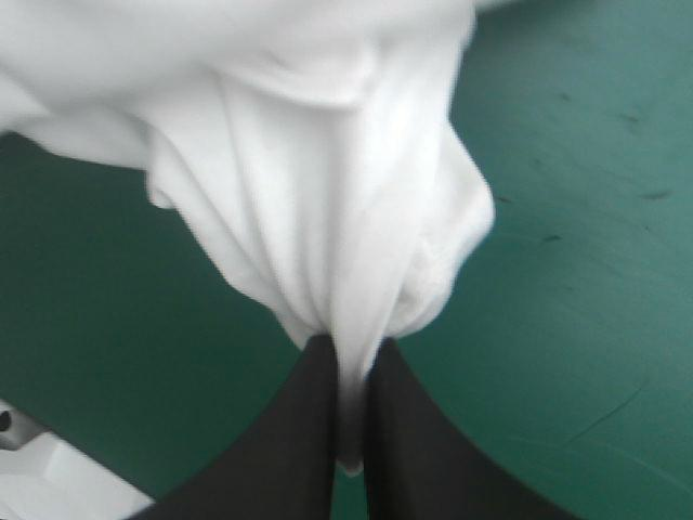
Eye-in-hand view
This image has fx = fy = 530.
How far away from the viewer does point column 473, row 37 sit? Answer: That's 16.2 cm.
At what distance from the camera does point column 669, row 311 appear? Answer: Point column 669, row 311 sits about 17.4 cm away.
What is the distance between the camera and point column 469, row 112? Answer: The depth is 16.8 cm.
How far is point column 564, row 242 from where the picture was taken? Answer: The camera is 17.5 cm from point column 564, row 242.
